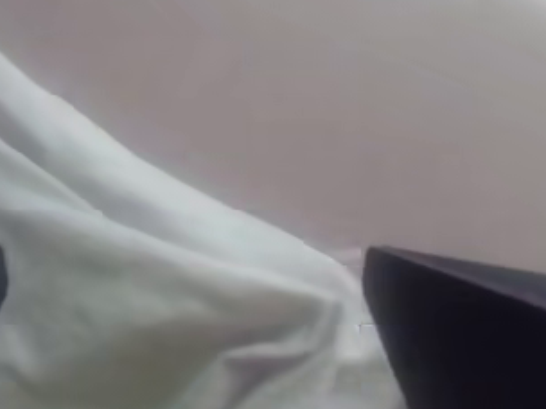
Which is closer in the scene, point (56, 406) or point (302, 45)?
point (56, 406)

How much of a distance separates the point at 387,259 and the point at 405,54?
258 mm

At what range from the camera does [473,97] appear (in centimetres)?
32.6

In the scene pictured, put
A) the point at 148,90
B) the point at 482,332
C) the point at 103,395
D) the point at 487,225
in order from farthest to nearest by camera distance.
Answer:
1. the point at 148,90
2. the point at 487,225
3. the point at 103,395
4. the point at 482,332

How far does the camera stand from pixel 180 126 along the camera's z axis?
332 millimetres

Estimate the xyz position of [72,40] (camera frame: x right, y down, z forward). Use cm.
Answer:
(-12.3, -10.0, 35.7)

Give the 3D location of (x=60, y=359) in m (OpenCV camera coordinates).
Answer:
(-0.094, 0.073, 0.264)

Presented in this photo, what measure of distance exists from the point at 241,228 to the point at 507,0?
21.7cm

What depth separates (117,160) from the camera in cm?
29.8

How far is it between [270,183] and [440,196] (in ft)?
0.29

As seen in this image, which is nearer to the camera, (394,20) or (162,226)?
(162,226)

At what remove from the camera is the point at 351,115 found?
32.8 cm

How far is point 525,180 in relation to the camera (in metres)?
0.31

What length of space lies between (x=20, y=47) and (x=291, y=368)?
0.26 meters

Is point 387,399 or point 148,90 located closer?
point 387,399

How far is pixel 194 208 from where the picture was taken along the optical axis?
0.29 meters

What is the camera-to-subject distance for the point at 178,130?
1.087ft

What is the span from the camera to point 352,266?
0.30 metres

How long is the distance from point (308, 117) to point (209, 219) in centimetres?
8.3

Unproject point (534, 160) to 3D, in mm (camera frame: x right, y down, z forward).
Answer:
(141, -19, 311)

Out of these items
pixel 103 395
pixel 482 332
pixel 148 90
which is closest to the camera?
pixel 482 332

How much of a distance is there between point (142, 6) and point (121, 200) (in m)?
0.14

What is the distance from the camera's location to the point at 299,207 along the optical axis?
1.023ft
